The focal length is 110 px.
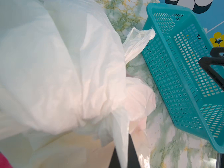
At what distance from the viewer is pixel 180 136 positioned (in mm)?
311

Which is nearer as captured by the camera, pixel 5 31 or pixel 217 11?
pixel 5 31

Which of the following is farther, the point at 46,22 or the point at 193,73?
the point at 193,73

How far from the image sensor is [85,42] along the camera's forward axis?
0.07 metres

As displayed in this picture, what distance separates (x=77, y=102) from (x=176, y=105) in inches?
11.00

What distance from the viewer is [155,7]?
0.26m

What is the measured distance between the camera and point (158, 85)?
30.8 centimetres

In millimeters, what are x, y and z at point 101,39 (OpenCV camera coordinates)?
(-7, -29, 77)

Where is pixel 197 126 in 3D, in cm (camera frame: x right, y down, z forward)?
(18.8, 8.7, 23.2)

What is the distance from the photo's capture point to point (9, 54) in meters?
0.06

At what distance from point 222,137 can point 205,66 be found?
0.577ft

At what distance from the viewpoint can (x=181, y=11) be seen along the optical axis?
325 mm

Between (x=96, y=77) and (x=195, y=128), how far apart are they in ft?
0.92

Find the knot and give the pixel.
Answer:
[110, 117]

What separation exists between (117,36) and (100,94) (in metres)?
0.05

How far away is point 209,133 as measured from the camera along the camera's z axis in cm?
20.6

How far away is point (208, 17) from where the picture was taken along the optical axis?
43.4 centimetres

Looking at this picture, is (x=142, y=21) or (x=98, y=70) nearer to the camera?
(x=98, y=70)
